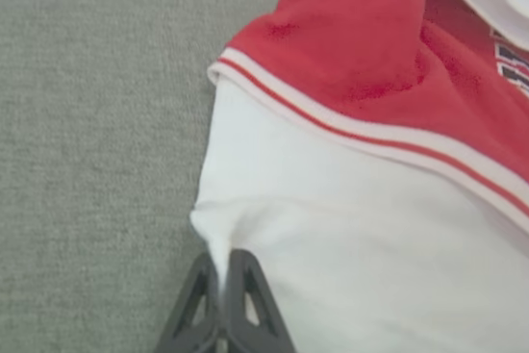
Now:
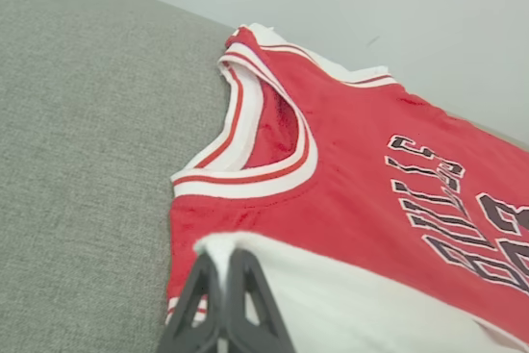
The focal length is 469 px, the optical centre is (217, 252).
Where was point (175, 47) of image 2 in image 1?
out of view
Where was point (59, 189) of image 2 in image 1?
out of view
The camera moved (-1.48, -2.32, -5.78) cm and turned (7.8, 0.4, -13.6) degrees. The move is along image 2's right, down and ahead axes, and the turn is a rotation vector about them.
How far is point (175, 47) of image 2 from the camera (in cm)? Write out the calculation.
Same point in image 1: out of view, so can't triangulate
Depth by eye ~ 35.0 cm
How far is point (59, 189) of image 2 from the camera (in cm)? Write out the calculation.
Same point in image 1: out of view, so can't triangulate
Depth by eye ~ 21.9 cm
